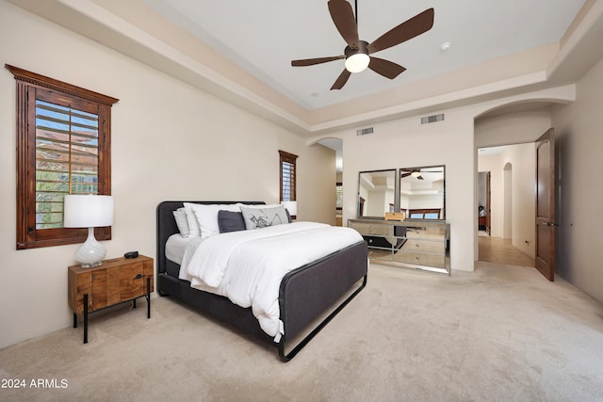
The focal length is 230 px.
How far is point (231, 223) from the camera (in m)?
2.873
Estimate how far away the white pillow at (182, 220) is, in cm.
288.3
